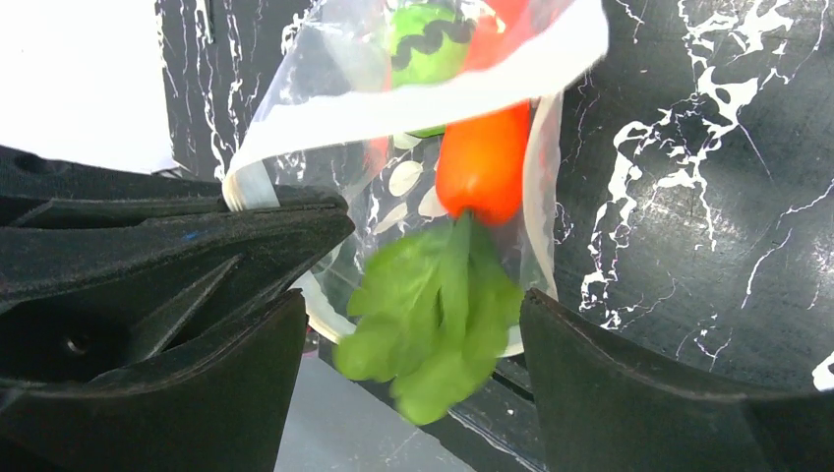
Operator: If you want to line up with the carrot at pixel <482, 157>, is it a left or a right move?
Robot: Right.
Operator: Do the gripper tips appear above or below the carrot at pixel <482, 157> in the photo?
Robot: Below.
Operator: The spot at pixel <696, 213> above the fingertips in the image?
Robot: Yes.
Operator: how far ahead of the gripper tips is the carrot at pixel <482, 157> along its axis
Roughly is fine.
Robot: 3 inches.
